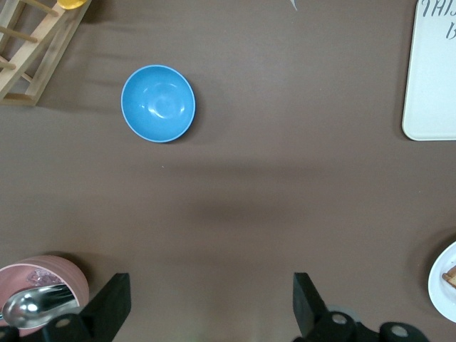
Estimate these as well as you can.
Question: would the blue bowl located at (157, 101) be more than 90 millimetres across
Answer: yes

